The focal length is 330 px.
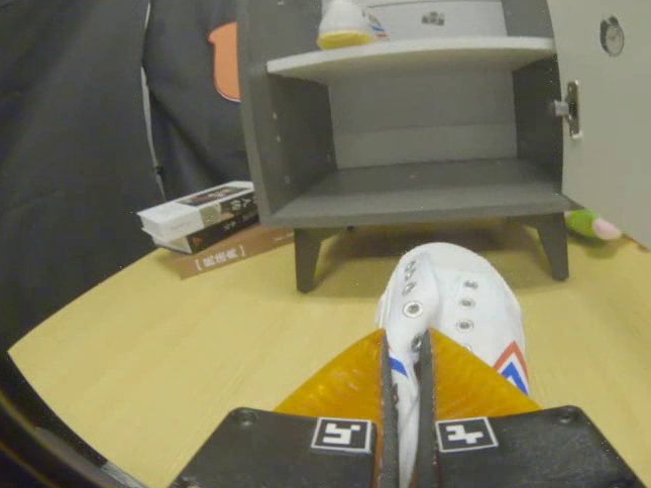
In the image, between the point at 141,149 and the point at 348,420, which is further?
the point at 141,149

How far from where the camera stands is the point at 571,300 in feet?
0.992

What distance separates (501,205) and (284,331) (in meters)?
0.284

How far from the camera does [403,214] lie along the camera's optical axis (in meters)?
0.335

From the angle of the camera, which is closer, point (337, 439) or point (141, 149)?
point (337, 439)

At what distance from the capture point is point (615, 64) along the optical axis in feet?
0.457

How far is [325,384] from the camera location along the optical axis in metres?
0.109

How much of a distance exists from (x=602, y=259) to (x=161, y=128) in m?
1.181

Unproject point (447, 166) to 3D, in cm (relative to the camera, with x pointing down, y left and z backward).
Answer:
(-14.3, -19.5, -49.4)

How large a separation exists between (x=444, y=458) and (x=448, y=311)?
0.361 feet

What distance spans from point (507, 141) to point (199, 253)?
58.1cm

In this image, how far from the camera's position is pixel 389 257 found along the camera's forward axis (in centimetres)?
51.1

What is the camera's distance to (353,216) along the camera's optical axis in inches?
13.79

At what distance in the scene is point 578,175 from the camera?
0.808 ft

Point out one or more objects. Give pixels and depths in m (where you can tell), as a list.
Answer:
- white shoe [456, 305]
- pale wooden tabletop [149, 359]: 0.332 m
- shoe cabinet [405, 70]
- small latch [569, 108]: 0.237 m

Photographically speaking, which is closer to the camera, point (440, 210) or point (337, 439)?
point (337, 439)

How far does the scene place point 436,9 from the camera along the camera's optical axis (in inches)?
16.68

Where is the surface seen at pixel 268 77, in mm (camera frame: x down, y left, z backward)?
(-227, 80, -352)
